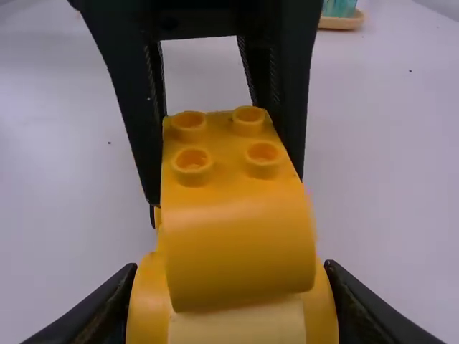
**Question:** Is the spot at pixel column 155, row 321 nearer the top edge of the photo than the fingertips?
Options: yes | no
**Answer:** no

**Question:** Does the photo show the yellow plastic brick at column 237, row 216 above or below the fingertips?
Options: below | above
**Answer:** above

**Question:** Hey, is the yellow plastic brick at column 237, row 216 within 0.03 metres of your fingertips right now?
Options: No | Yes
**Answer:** No

